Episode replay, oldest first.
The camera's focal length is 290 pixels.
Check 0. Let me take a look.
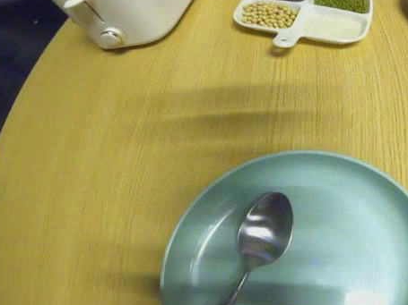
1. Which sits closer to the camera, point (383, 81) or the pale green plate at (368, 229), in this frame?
The pale green plate at (368, 229).
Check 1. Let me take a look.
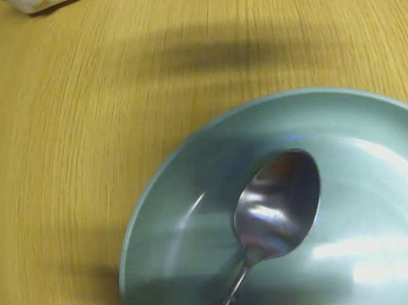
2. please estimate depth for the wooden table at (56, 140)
Around 20.1 cm.
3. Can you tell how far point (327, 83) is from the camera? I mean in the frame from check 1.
Around 15.8 cm.
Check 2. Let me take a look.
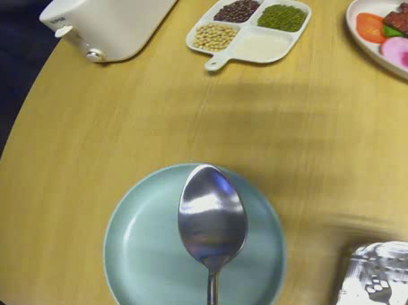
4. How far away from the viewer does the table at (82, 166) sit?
Around 39.7 cm.
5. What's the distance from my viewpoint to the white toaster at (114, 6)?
Around 36.6 cm.
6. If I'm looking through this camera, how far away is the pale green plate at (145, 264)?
Around 29.1 cm.
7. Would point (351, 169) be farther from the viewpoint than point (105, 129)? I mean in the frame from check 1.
No.
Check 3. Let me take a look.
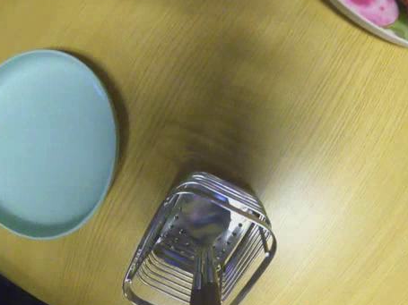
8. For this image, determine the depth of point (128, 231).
Around 26.4 cm.
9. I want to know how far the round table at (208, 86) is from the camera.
Around 25.2 cm.
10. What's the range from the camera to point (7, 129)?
Around 26.6 cm.
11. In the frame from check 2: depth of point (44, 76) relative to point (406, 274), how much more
Around 37.1 cm.
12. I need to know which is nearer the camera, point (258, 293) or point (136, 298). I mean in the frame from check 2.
Point (258, 293).
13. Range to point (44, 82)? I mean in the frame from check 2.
Around 54.7 cm.
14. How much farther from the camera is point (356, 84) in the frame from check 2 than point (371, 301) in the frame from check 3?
6.2 cm.
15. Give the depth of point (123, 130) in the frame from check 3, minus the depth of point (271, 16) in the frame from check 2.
-11.5 cm.
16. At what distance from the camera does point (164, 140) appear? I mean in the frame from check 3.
Around 25.7 cm.
